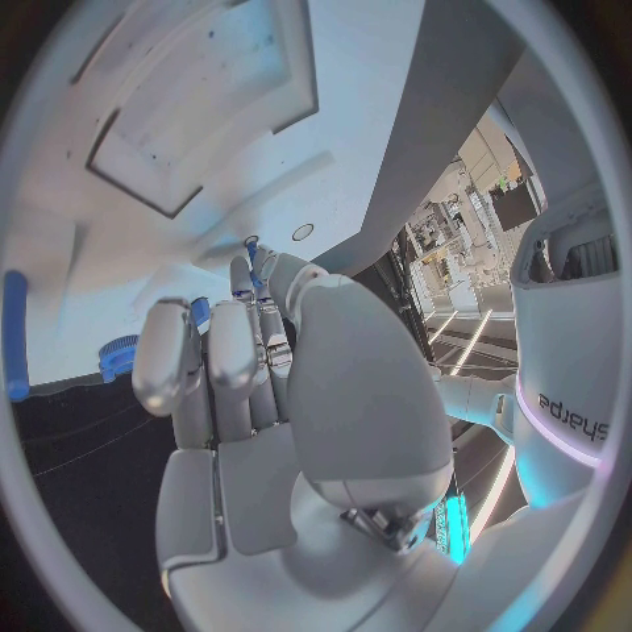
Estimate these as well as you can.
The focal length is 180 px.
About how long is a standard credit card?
A standard credit card is about 8.6 centimetres long.
Let me know the depth of the point at (198, 158).
about 4.3 cm
Say the depth of pixel (421, 235).
about 273.1 cm
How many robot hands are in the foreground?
There is one robot hand in the foreground.
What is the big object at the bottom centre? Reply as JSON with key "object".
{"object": "robot hand"}
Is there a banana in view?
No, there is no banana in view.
Calculate the distance from the point at (198, 158) to pixel (271, 157).
about 4.3 cm
How far is pixel (333, 208) located from pixel (342, 117)?
about 8.3 cm
